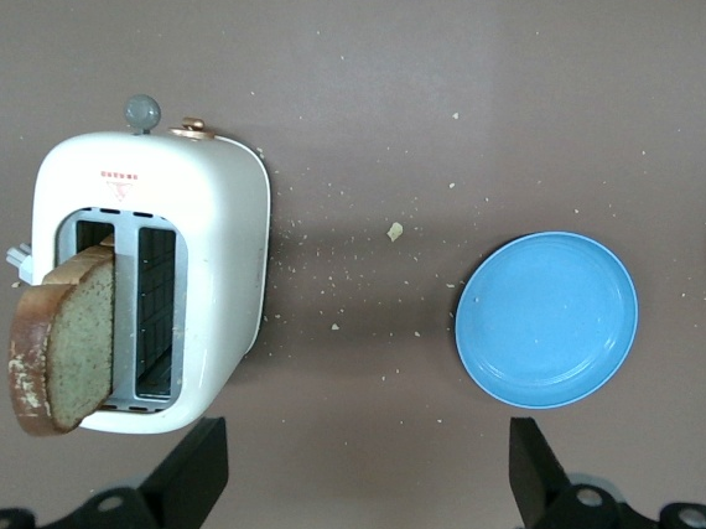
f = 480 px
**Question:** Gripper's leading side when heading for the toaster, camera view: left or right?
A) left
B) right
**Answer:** A

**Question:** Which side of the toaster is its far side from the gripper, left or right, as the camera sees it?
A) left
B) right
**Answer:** A

